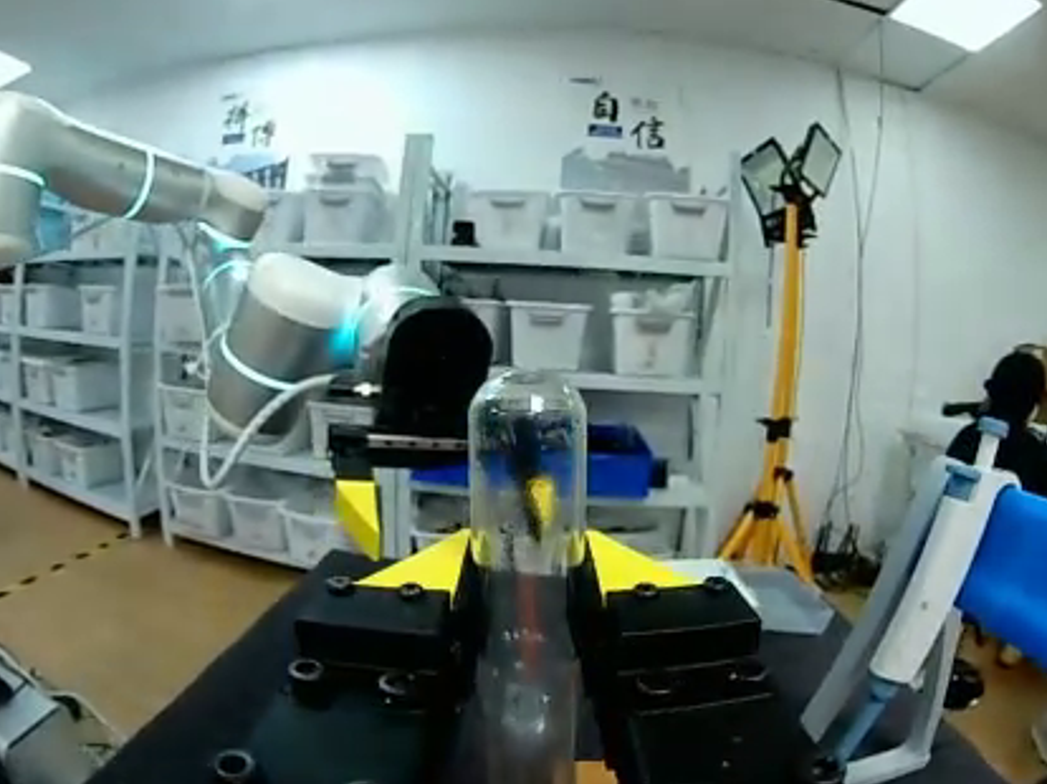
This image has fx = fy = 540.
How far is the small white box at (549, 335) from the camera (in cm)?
187.9
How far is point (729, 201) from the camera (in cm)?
182.2
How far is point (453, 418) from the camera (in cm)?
34.0
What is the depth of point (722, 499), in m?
2.266
